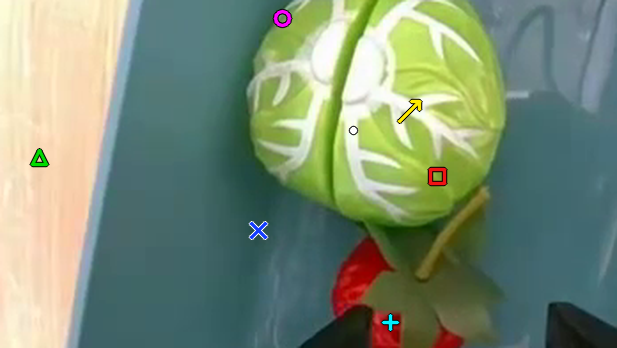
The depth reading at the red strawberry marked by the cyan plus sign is 118 millimeters.
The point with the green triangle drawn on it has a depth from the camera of 176 millimeters.
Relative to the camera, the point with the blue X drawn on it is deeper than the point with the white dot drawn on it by 41 millimeters.
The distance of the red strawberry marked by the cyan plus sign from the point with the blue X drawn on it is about 42 millimeters.
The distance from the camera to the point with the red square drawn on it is 101 millimeters.
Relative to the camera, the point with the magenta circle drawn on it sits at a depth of 114 millimeters.
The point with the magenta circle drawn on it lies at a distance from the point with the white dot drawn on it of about 28 millimeters.
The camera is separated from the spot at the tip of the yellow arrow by 99 millimeters.
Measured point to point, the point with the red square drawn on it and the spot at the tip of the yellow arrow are 14 millimeters apart.
